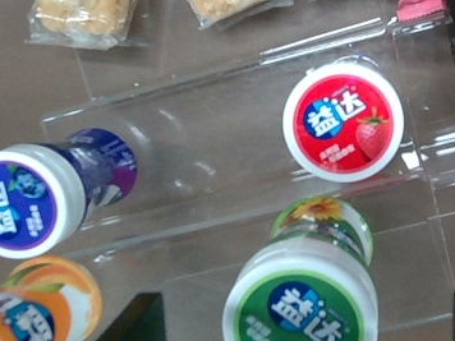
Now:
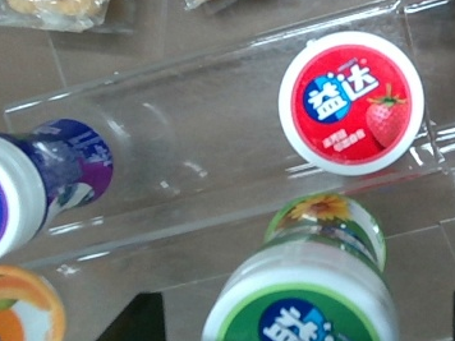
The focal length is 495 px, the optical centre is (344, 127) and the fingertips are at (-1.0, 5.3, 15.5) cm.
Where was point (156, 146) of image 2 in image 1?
[174, 151]
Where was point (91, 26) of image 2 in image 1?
[115, 44]
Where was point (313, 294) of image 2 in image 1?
[310, 279]
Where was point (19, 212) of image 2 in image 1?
[66, 211]
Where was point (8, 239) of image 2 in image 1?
[57, 234]
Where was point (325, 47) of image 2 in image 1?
[321, 77]
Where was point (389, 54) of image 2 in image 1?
[374, 82]
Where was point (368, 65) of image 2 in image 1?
[357, 92]
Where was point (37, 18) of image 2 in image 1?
[67, 36]
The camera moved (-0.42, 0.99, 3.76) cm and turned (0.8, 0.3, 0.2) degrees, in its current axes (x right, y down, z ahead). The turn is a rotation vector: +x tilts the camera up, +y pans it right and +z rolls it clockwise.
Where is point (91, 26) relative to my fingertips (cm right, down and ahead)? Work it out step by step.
In image 1: (115, 44)
Lens distortion: small
Corrected for the turn = (115, 44) rotated by (-0.8, -0.3, -0.2) degrees = (112, 52)
Parallax in y = 52 - 26 = 26 px
Pixels from centre = 52 - 127 = -75 px
Depth = (focal length × move down - pixels from centre × move ahead) / parallax = (495 × 0.99 - (-75) × 3.76) / 26 = (490.05 - (-282)) / 26 = 772.05 / 26 = 29.7 cm
Right of the camera = (x - centre x) × depth / focal length = (91 - 344) × 29.7 / 495 = -15.2 cm
Down from the camera = (y - centre y) × depth / focal length = (26 - 127) × 29.7 / 495 = -6.1 cm
From the fingertips = (right, down, depth) - fingertips = (-15.2, -6.1, 29.7) - (-1.0, 5.3, 15.5) = (-14.2, -11.4, 14.2) cm
Would the fingertips close on that exact spot? no
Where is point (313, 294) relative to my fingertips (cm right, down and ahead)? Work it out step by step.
In image 1: (310, 279)
Lens distortion: small
Corrected for the turn = (310, 279) rotated by (-0.8, -0.3, -0.2) degrees = (308, 287)
Parallax in y = 287 - 294 = -7 px, too small to triangulate
Depth ≈ 12.8 cm
Right of the camera = (x - centre x) × depth / focal length = (313 - 344) × 12.8 / 495 = -0.8 cm
Down from the camera = (y - centre y) × depth / focal length = (294 - 127) × 12.8 / 495 = 4.3 cm
From the fingertips = (right, down, depth) - fingertips = (-0.8, 4.3, 12.8) - (-1.0, 5.3, 15.5) = (0.2, -1.0, -2.7) cm
Would the fingertips close on that exact spot? maybe
